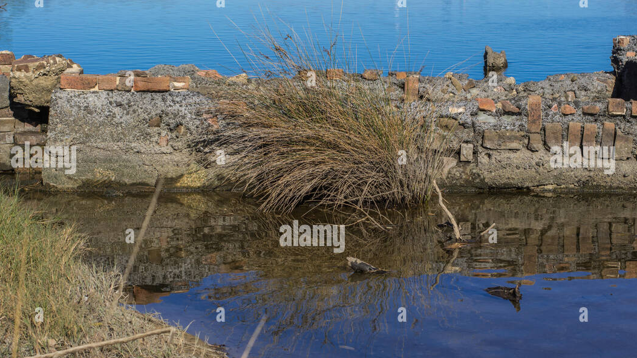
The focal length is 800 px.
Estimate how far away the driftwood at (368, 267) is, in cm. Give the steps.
Edge pixels: (347, 256), (385, 273)
True size ≈ 28.0 cm
Size in the image = sqrt((385 - 347)^2 + (273 - 256)^2) = 42 px
Distance from the camera = focal length * true size / size in the image = 800 * 28.0 / 42 = 533.3 cm
